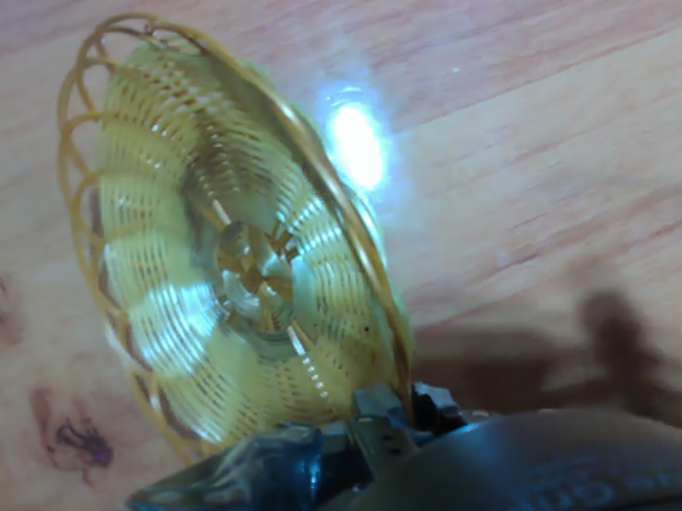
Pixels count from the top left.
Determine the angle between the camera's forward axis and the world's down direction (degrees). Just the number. 7
